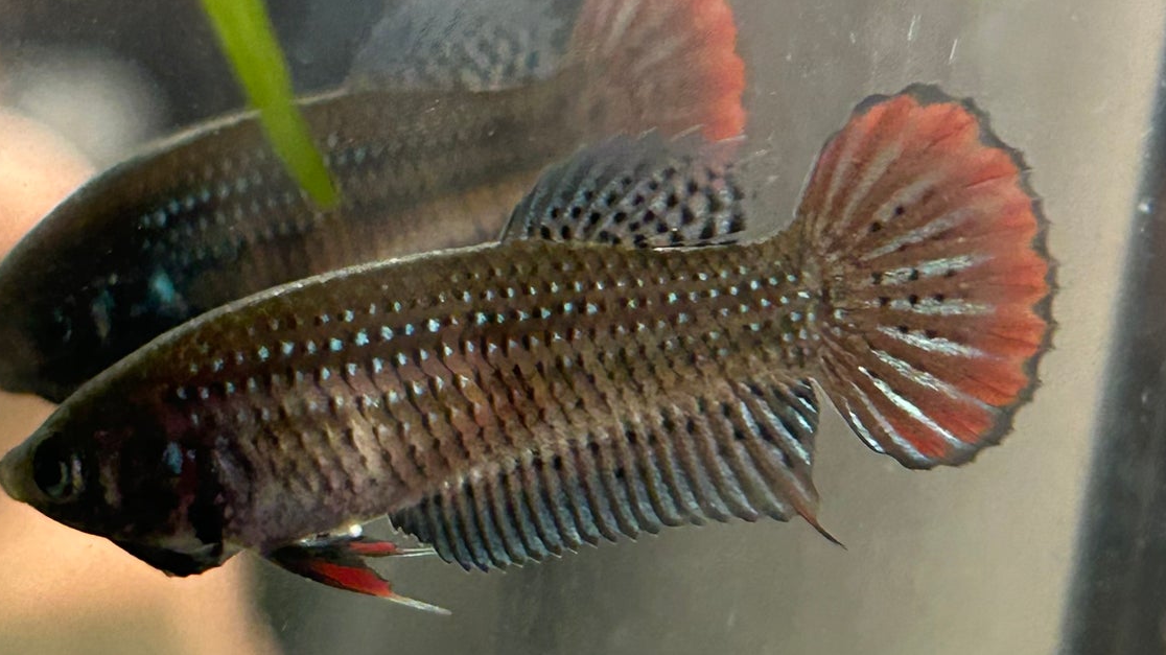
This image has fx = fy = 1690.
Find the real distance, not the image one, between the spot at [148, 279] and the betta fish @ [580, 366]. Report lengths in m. Around 0.021 m.
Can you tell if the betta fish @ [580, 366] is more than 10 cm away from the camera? no
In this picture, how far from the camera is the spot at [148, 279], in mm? Close to 79 mm.
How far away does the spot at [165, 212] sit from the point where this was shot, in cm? Depth: 7.8 cm.
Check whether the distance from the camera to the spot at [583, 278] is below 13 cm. yes
